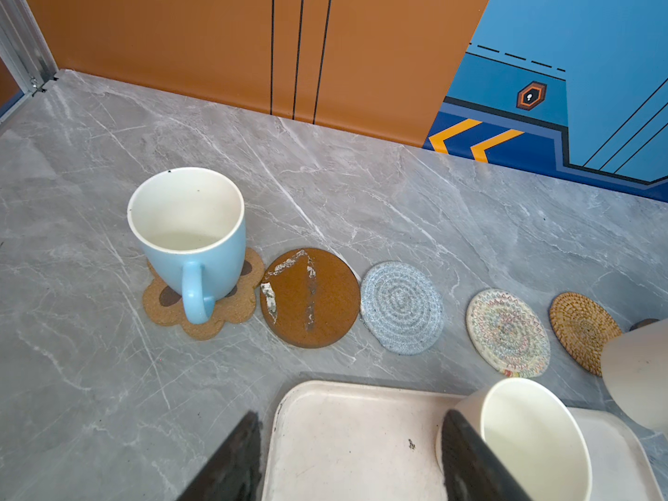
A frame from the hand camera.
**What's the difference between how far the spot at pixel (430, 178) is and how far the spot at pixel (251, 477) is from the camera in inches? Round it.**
~16 inches

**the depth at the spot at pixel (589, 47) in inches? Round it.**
~17 inches

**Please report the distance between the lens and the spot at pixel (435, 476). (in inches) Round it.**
~11 inches

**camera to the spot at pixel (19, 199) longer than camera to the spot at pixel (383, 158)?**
No

